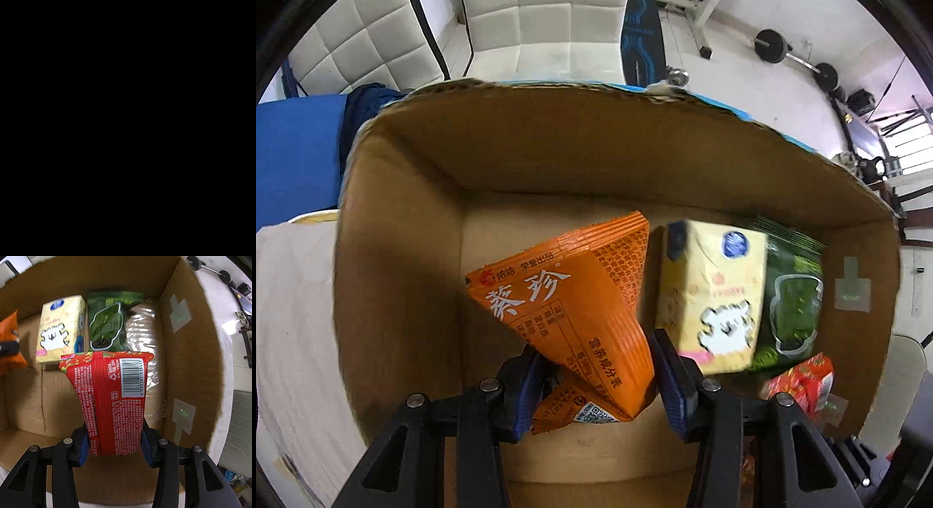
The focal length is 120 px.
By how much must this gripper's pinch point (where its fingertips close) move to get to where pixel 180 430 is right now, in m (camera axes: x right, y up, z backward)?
(0.083, -0.021, -0.009)

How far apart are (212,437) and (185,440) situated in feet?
0.16

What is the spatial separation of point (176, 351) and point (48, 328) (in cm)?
16.6

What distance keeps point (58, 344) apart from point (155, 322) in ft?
0.48

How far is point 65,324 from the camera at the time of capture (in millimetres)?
114

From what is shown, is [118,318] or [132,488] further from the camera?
[118,318]

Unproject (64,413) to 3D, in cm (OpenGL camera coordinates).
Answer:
(-9.8, -5.1, -16.9)

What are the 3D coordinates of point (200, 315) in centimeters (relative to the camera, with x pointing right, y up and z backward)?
(7.5, 6.6, -8.7)

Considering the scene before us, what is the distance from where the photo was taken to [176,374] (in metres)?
0.15

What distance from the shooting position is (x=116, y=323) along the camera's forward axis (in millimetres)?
129

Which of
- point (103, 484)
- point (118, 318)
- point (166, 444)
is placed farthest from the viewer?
point (118, 318)

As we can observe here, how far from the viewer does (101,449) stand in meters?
0.09

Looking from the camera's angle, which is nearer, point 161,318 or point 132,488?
point 132,488

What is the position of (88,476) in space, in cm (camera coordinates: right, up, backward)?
(-4.1, -11.0, -10.2)

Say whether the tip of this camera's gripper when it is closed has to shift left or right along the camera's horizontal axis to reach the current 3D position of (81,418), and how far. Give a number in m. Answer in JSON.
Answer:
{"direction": "left", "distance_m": 0.058}

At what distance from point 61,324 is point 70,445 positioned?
127mm

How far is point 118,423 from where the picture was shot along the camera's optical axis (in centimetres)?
8.3

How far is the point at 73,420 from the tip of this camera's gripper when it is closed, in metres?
0.09

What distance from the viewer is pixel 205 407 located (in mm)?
96

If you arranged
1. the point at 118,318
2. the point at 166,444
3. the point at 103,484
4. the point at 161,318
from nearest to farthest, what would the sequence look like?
the point at 166,444, the point at 103,484, the point at 118,318, the point at 161,318

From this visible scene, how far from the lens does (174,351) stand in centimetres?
14.9

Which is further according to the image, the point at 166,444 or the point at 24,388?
the point at 24,388

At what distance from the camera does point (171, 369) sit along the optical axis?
0.16m

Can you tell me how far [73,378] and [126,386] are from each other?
0.04 m

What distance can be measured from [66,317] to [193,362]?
15.2cm

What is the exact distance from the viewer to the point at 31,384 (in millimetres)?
161

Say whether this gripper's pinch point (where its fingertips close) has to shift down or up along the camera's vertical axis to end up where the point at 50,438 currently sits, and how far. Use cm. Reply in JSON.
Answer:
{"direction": "down", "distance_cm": 5.9}
